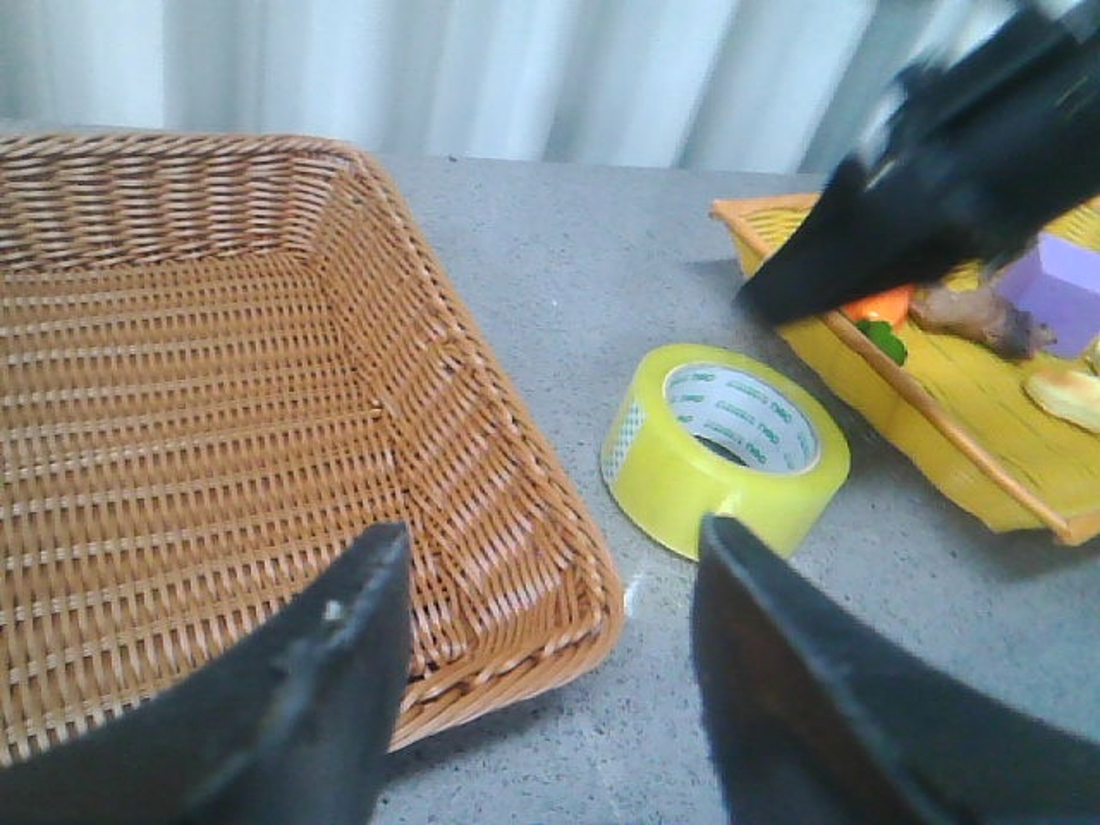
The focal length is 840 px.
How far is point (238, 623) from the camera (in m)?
0.300
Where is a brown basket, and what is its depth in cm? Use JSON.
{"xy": [253, 373], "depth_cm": 38.9}
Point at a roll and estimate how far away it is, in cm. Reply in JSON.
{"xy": [719, 433], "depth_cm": 46.0}
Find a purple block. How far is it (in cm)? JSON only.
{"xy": [1052, 282], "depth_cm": 58.3}
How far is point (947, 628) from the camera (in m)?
0.405
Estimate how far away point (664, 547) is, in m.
0.398
